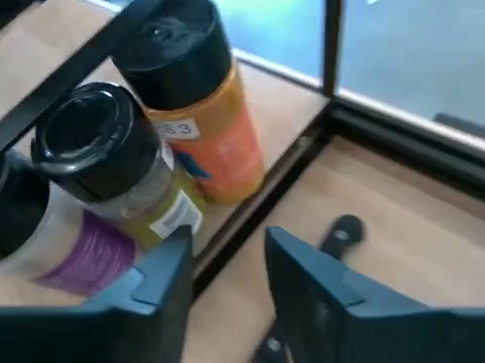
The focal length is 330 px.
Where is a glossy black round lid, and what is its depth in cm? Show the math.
Pixel: (96, 142)
Opposite edges: (53, 179), (139, 108)
Size in pixels = sqrt((139 - 53)**2 + (179 - 108)**2) = 112 px
Physical size ~ 4.1 cm
Depth = focal length * physical size / size in pixels = 330 * 4.1 / 112 = 12.1 cm
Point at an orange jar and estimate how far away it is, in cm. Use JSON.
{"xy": [177, 66], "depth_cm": 11.6}
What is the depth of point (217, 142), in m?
0.15
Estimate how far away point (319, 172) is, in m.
0.24
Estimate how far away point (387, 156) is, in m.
0.23
